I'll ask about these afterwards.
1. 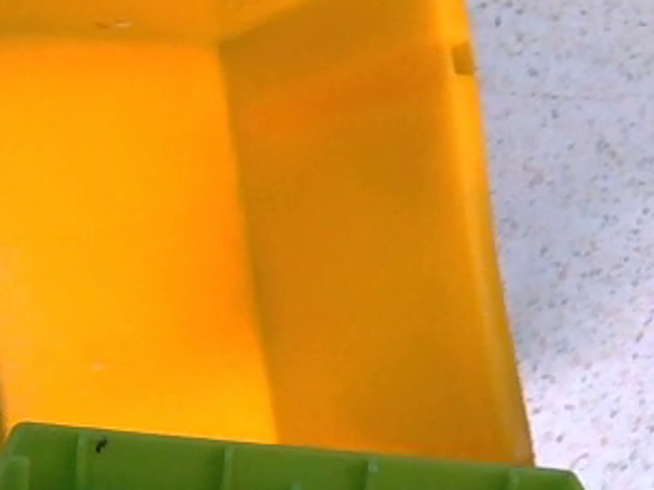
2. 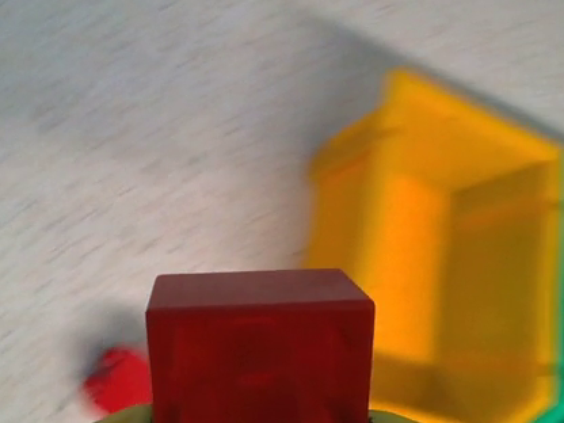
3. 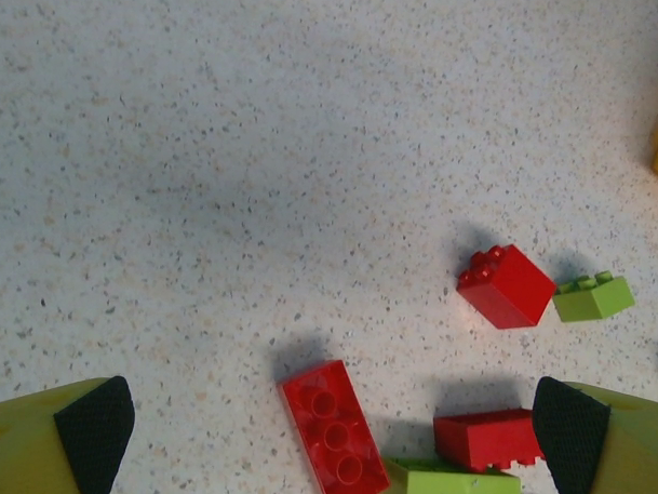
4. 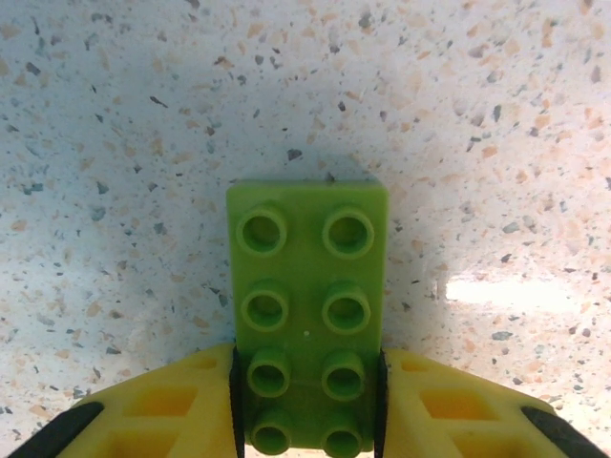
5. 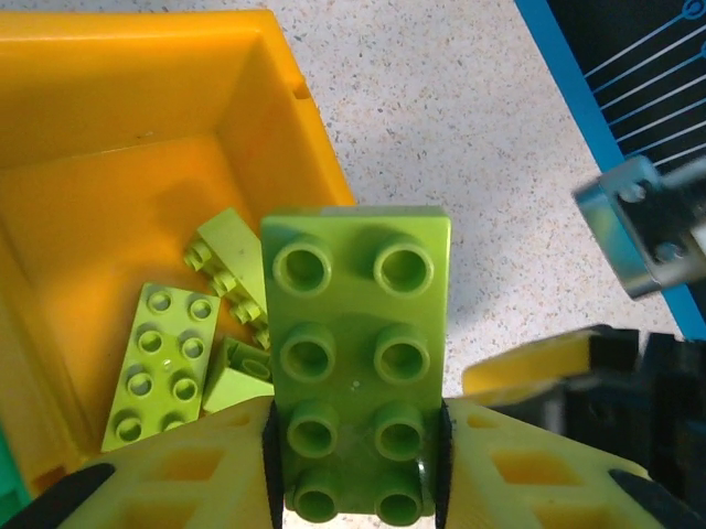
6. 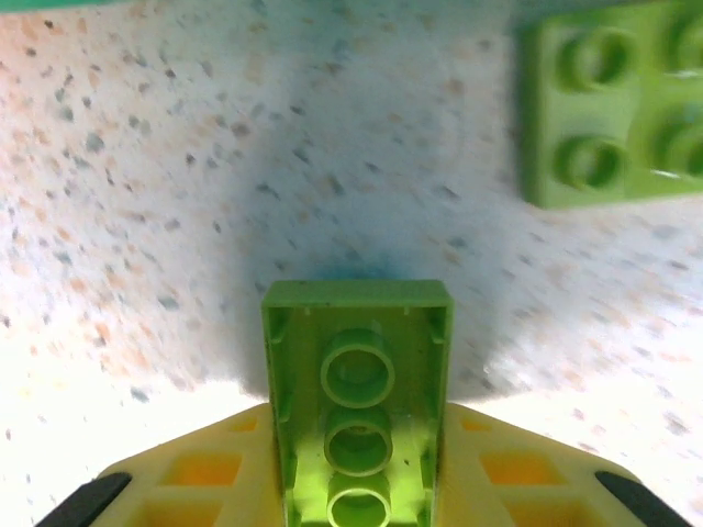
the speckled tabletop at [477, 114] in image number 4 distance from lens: 2.9 inches
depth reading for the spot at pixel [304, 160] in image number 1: 8.4 inches
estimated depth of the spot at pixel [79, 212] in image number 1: 7.9 inches
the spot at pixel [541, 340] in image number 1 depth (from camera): 12.4 inches
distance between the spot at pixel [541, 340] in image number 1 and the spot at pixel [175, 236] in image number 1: 6.2 inches
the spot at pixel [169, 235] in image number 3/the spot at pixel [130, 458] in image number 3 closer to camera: the spot at pixel [130, 458] in image number 3
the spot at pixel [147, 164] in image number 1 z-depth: 8.4 inches
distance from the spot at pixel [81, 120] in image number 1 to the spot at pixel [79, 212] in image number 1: 0.9 inches
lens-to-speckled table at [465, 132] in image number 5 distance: 12.5 inches
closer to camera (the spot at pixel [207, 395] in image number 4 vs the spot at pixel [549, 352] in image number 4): the spot at pixel [207, 395] in image number 4
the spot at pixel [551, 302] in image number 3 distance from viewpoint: 11.2 inches
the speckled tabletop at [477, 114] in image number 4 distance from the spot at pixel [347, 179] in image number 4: 1.1 inches
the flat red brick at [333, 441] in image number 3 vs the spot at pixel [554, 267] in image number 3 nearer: the flat red brick at [333, 441] in image number 3
